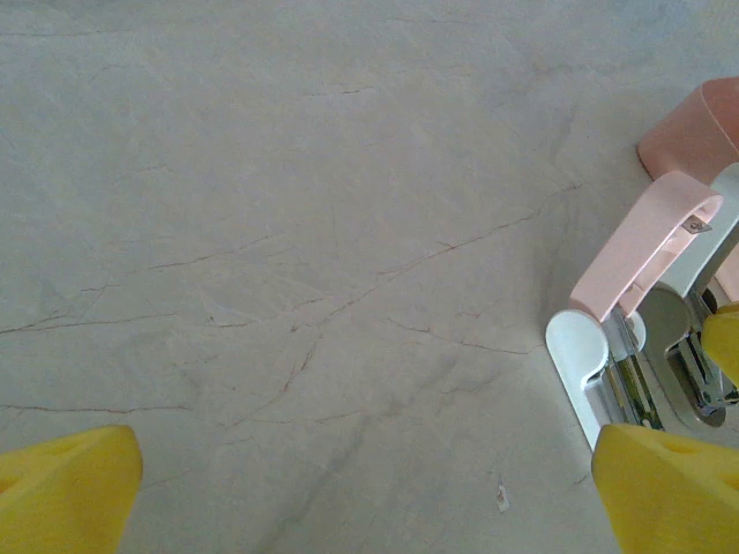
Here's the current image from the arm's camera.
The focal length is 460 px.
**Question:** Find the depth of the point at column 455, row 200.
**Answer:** The camera is separated from the point at column 455, row 200 by 0.195 metres.

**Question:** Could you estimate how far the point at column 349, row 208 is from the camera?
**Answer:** From where the picture was taken, the point at column 349, row 208 is about 0.171 metres away.

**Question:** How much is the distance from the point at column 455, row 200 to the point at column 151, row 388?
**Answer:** The point at column 455, row 200 and the point at column 151, row 388 are 0.137 metres apart.

